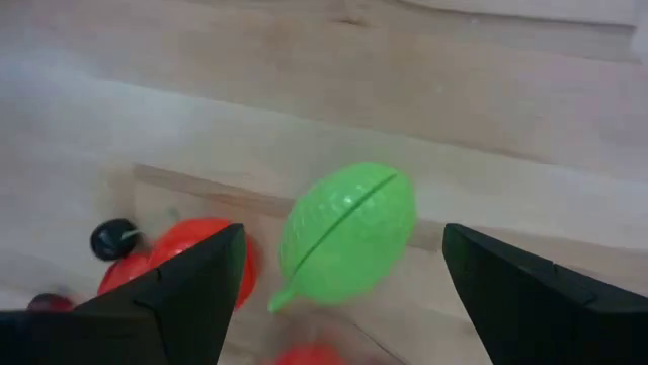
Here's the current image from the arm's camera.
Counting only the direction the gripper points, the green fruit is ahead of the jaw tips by 1.6 cm.
